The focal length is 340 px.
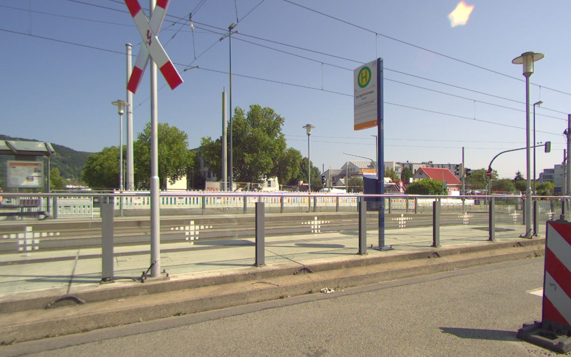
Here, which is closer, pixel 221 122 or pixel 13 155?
pixel 13 155

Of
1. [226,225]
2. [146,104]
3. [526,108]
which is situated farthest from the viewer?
[226,225]

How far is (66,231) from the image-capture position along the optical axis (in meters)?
9.76

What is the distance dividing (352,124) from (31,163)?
11776 millimetres

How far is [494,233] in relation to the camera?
8474mm

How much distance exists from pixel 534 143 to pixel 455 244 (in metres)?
35.3

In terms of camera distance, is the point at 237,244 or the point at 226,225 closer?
the point at 237,244

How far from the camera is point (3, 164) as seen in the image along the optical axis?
38.8 ft

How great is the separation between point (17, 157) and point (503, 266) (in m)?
15.0

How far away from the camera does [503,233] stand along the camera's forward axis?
8.65 metres

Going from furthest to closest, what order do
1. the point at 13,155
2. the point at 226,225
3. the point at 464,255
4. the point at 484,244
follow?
the point at 13,155 > the point at 226,225 > the point at 484,244 > the point at 464,255

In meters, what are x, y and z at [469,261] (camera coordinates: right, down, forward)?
(3.66, 1.59, 6.60)

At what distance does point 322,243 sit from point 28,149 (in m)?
11.5

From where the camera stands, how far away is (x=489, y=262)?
6616 mm

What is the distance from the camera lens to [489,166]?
3834 centimetres

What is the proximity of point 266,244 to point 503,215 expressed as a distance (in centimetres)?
1097

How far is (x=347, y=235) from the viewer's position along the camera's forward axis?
762cm

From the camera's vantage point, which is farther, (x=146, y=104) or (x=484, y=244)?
(x=484, y=244)

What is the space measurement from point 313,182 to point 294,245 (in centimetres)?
4929

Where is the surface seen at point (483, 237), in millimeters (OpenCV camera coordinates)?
(4716, 1342, 7921)

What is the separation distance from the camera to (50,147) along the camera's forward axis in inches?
482

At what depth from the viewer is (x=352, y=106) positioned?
7.15 m

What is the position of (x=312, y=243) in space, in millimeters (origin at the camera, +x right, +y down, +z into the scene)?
(536, 1237, 6611)
